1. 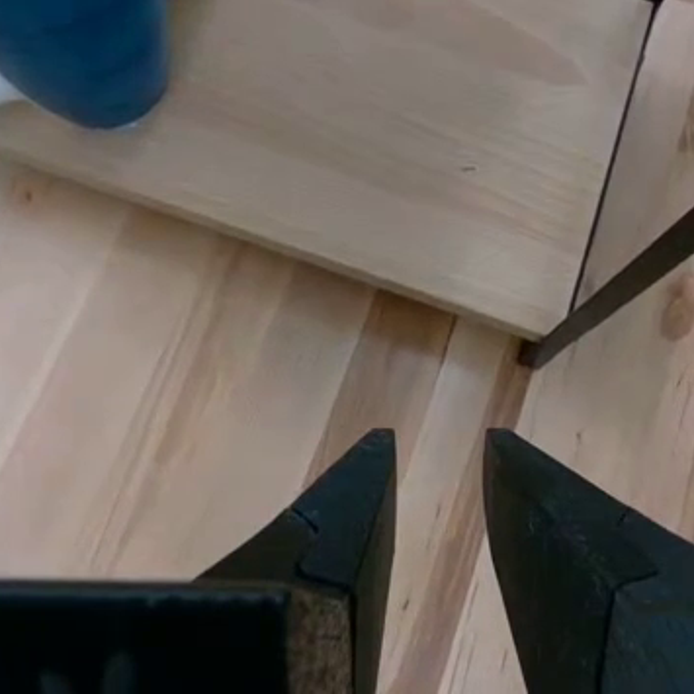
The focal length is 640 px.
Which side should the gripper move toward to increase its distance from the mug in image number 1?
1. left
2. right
2
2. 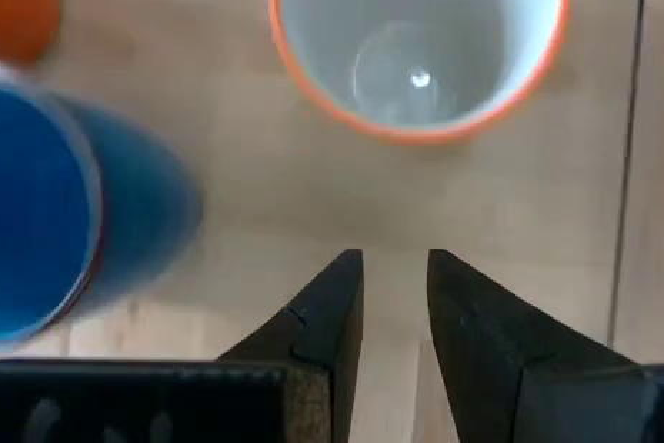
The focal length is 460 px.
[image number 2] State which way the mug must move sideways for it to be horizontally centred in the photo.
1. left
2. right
2
